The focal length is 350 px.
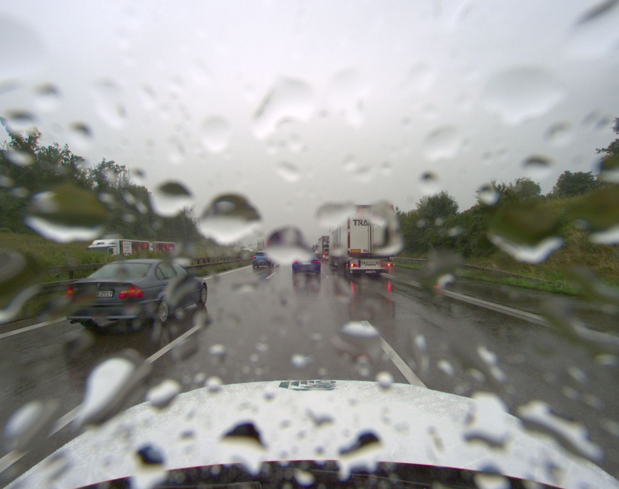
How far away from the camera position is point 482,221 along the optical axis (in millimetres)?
25112

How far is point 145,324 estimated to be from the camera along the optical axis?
644 cm

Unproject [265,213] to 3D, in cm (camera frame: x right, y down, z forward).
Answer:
(-826, -557, 6446)

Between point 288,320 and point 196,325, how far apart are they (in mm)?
1932

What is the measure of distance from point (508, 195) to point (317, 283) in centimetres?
1559

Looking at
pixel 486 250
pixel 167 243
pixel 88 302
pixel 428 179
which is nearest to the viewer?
pixel 88 302

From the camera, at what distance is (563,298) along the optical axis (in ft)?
40.5

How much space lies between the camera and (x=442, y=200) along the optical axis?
3600 cm

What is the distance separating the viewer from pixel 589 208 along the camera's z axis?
64.0 feet

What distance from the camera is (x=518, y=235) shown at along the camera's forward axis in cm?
2306

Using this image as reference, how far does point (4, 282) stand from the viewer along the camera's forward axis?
10226 millimetres

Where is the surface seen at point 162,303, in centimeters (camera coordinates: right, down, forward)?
(-298, 119, 697)

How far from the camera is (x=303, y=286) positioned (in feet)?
67.3

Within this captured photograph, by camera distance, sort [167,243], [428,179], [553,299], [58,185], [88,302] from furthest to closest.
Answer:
[58,185]
[167,243]
[428,179]
[553,299]
[88,302]

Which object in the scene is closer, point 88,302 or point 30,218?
point 88,302

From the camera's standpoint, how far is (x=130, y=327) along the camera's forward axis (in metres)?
6.28

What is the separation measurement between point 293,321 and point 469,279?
565 inches

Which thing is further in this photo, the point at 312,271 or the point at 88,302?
the point at 312,271

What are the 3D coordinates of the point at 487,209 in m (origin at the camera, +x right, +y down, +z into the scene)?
(13.17, -2.52, 26.14)

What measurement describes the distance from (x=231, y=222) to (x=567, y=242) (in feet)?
174

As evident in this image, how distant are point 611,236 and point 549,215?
8.37 metres

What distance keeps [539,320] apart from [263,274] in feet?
86.8

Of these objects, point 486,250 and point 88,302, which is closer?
point 88,302
